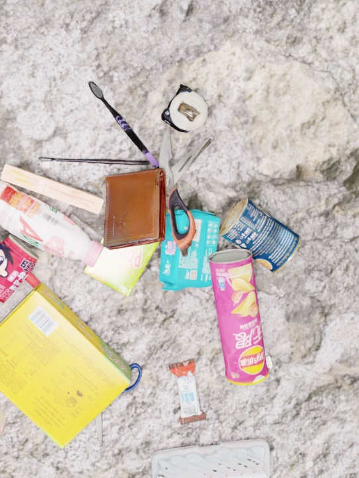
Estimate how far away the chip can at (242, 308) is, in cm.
97.5
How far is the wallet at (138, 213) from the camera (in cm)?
93.3
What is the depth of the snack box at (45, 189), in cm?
94.9
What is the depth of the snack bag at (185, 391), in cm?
101.7
